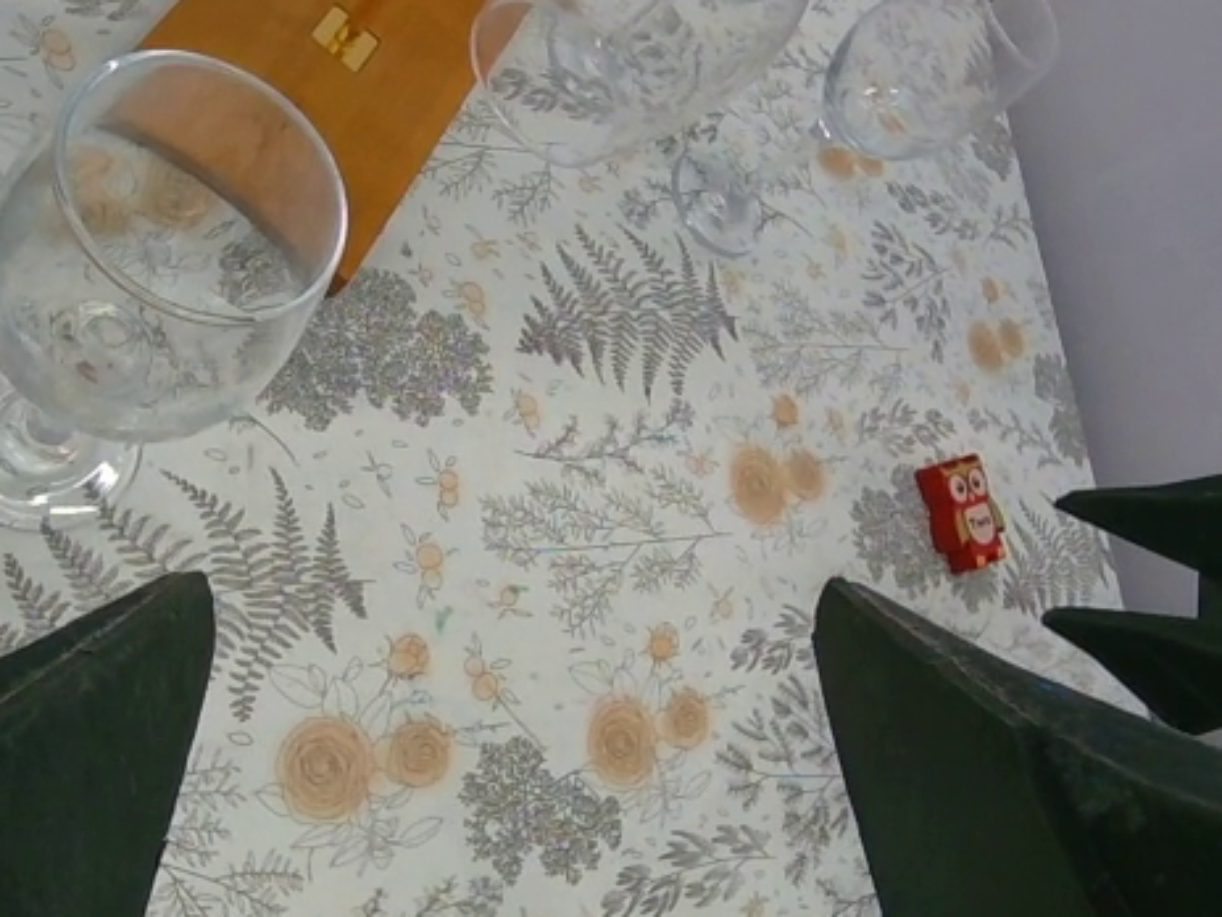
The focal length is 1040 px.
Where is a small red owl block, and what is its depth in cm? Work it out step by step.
Location: (970, 528)
Edge pixels: (949, 463), (978, 567)
Apparent span = sqrt((978 - 949)**2 + (567 - 463)**2) = 108 px
Physical span ~ 6.7 cm
Distance = focal length * physical span / apparent span = 1040 * 6.7 / 108 = 64.5 cm
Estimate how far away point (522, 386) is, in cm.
49.8
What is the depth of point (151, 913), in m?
0.353
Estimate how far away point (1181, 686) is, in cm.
44.2
